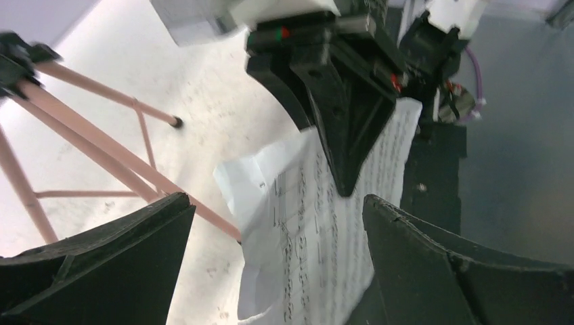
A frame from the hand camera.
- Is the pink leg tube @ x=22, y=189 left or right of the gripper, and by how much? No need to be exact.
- Left by 27cm
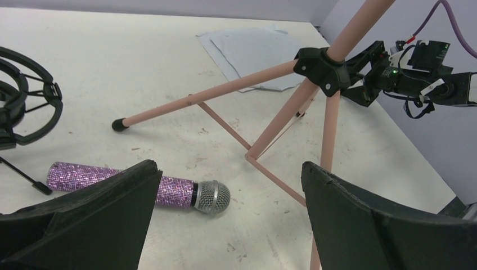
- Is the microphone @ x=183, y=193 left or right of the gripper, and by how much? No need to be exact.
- Left by 7cm
